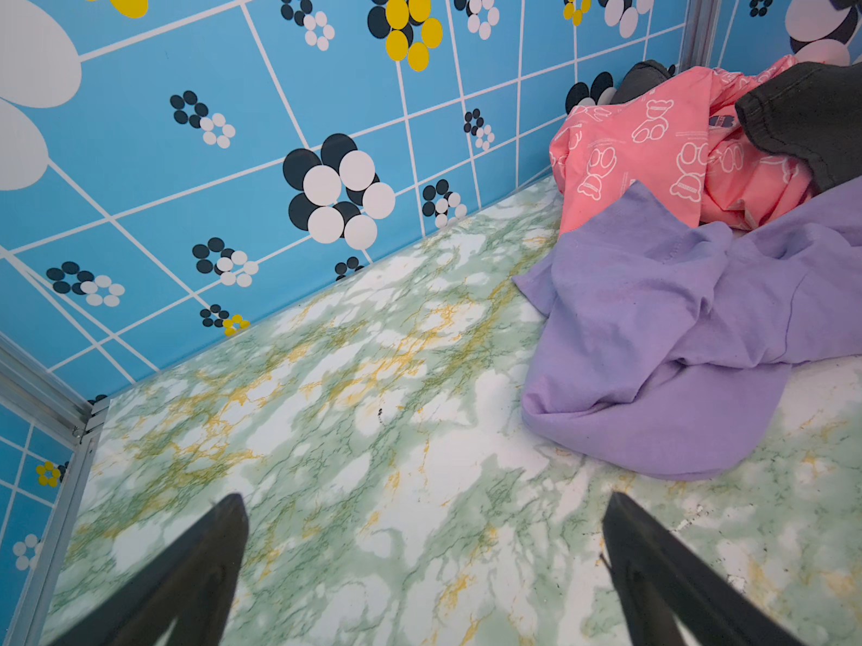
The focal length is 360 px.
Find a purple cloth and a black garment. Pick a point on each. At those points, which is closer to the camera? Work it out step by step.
Purple cloth: pixel (684, 313), depth: about 29.0 cm
Black garment: pixel (647, 73), depth: about 62.9 cm
Depths: 29.0 < 62.9
Answer: purple cloth
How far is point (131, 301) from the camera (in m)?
0.508
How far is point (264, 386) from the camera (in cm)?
45.4
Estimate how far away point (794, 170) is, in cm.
37.9
